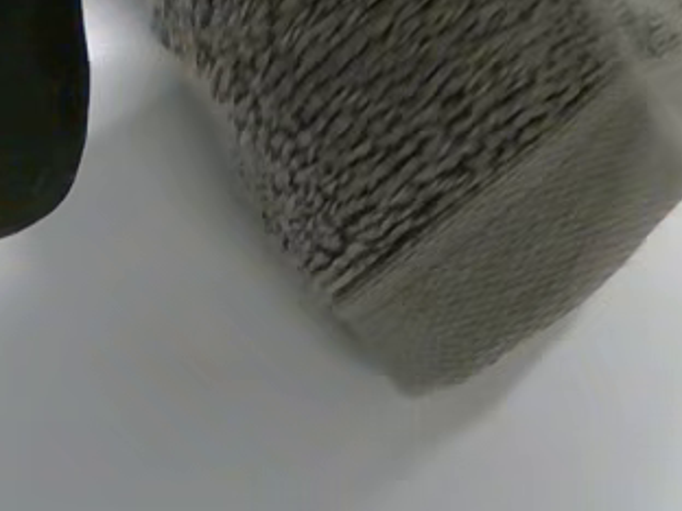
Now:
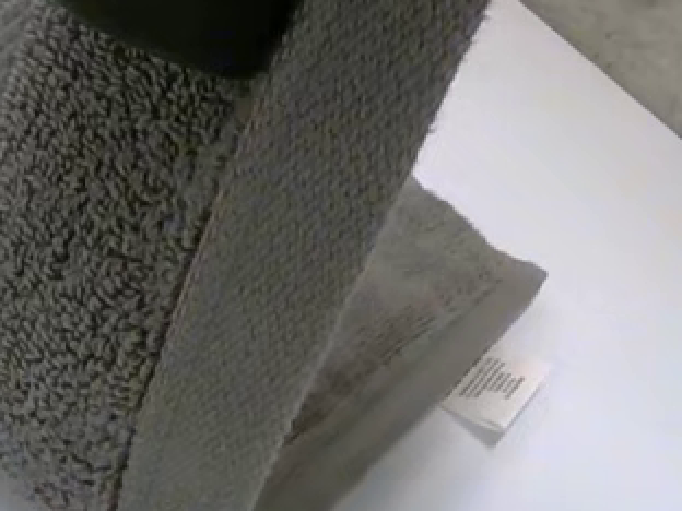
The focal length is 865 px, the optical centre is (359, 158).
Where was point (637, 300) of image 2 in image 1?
out of view
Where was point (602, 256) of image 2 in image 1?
out of view
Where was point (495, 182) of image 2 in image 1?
out of view
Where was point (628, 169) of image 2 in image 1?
out of view
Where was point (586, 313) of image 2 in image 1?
out of view
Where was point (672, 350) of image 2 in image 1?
out of view
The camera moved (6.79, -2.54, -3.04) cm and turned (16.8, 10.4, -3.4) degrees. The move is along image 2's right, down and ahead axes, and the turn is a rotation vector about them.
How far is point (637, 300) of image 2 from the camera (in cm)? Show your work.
Match in image 1: out of view, so can't triangulate
Depth by eye ≈ 45.7 cm
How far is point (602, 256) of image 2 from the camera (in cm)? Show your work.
Match in image 1: out of view, so can't triangulate
Depth by eye ≈ 47.5 cm
